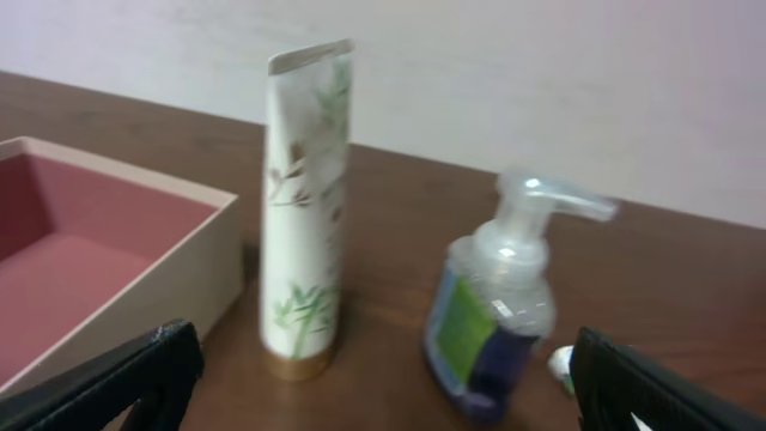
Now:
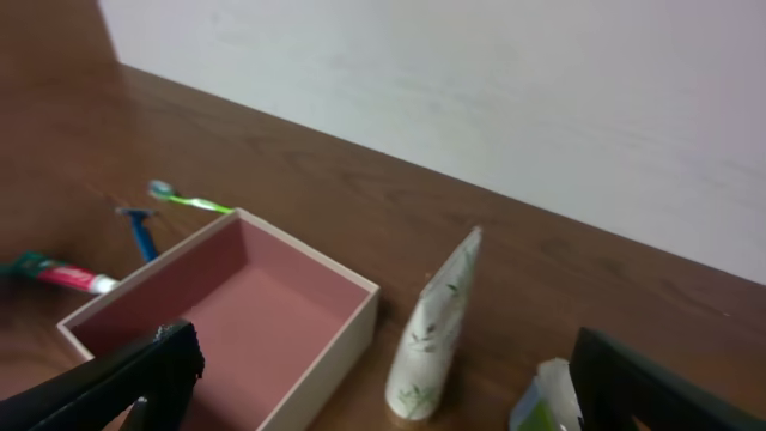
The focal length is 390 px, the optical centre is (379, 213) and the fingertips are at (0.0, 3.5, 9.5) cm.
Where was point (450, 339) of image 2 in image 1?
[331, 201]
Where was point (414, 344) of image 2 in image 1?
[277, 192]
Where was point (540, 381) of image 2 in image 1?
[452, 259]
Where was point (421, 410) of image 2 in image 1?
[312, 337]
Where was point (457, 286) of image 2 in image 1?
[328, 100]
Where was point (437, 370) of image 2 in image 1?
[321, 252]
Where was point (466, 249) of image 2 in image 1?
[335, 57]
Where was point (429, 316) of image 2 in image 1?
[289, 123]
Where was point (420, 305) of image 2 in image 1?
[269, 97]
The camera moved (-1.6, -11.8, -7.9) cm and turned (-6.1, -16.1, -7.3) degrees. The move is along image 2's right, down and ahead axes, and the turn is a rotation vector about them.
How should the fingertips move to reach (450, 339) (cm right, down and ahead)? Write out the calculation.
Match in image 1: (331, 201)
Lens distortion: small
With the camera's turn undone = (331, 201) rotated by (6.1, 16.1, 7.3) degrees = (446, 160)
Disparity in y = 160 - 339 = -179 px
Pixels from centre = 160 - 213 = -53 px
Depth = (focal length * move down - pixels from centre * move ahead) / disparity = (390 * (-11.8) - (-53) * (-7.9)) / (-179) = (-4602 - 418.7) / (-179) = -5020.7 / (-179) = 28.0 cm
Right of the camera = (x - centre x) * depth / focal length = (450 - 379) * 28.0 / 390 = 5.1 cm
Down from the camera = (y - centre y) * depth / focal length = (339 - 213) * 28.0 / 390 = 9.0 cm
Offset = (right, down, depth) - fingertips = (5.1, 9.0, 28.0) - (0.0, 3.5, 9.5) = (5.1, 5.5, 18.5) cm
Between the fingers? no
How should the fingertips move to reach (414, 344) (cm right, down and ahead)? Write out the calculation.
Match in image 1: (277, 192)
Lens distortion: small
With the camera's turn undone = (277, 192) rotated by (6.1, 16.1, 7.3) degrees = (394, 145)
Disparity in y = 145 - 344 = -199 px
Pixels from centre = 145 - 213 = -68 px
Depth = (focal length * move down - pixels from centre * move ahead) / disparity = (390 * (-11.8) - (-68) * (-7.9)) / (-199) = (-4602 - 537.2) / (-199) = -5139.2 / (-199) = 25.8 cm
Right of the camera = (x - centre x) * depth / focal length = (414 - 379) * 25.8 / 390 = 2.3 cm
Down from the camera = (y - centre y) * depth / focal length = (344 - 213) * 25.8 / 390 = 8.7 cm
Offset = (right, down, depth) - fingertips = (2.3, 8.7, 25.8) - (0.0, 3.5, 9.5) = (2.3, 5.2, 16.3) cm
Between the fingers? no
